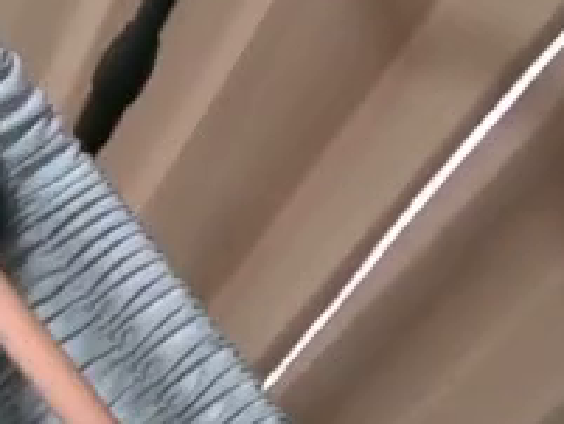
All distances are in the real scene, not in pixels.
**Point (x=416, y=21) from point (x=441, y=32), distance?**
They're about 0.8 inches apart.

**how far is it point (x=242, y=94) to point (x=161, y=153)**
About 6.3 inches apart.

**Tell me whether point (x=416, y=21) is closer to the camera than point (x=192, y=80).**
yes

